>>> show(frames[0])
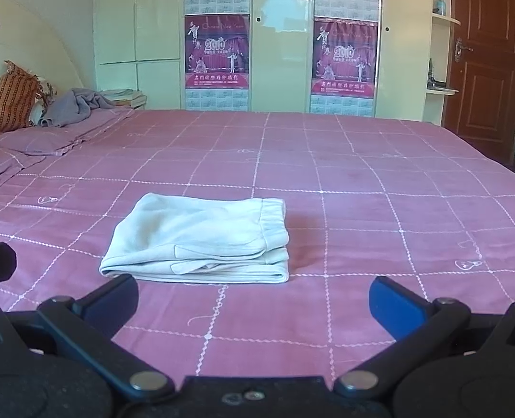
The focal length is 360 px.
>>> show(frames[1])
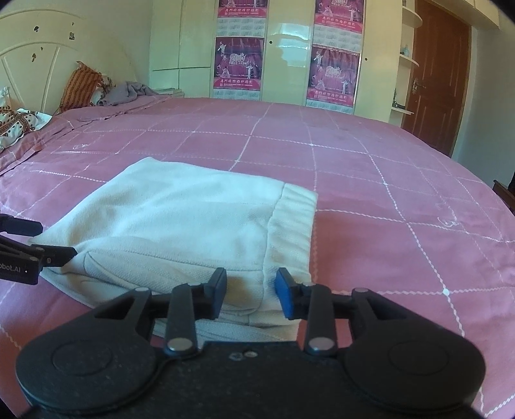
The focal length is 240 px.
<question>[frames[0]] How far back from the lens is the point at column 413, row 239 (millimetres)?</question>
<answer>630 millimetres</answer>
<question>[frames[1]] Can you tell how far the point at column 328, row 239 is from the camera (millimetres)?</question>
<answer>269 millimetres</answer>
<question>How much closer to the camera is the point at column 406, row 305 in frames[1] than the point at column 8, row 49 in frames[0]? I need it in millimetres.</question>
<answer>966 millimetres</answer>
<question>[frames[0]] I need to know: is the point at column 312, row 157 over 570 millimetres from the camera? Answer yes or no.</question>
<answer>Yes</answer>
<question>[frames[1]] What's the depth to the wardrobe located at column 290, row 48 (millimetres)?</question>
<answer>1508 millimetres</answer>
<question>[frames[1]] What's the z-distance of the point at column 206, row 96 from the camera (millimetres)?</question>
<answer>1799 millimetres</answer>
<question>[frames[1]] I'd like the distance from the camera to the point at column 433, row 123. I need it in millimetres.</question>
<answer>1971 millimetres</answer>
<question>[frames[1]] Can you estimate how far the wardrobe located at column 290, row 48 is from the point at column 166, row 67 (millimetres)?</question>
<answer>1048 millimetres</answer>
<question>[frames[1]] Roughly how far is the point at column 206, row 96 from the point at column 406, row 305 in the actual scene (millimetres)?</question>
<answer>2036 millimetres</answer>
